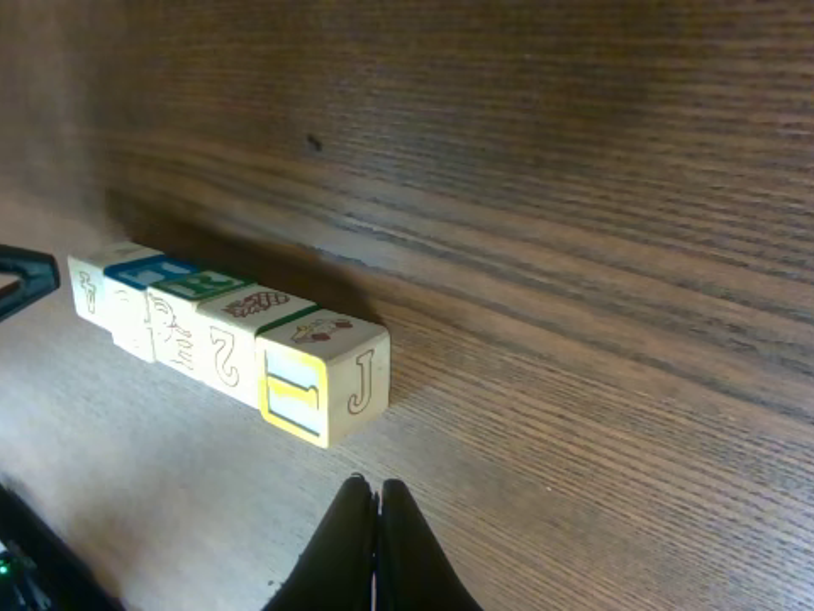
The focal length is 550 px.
open gripper how much for the block at pixel (326, 353)? Answer: about 1.6 inches
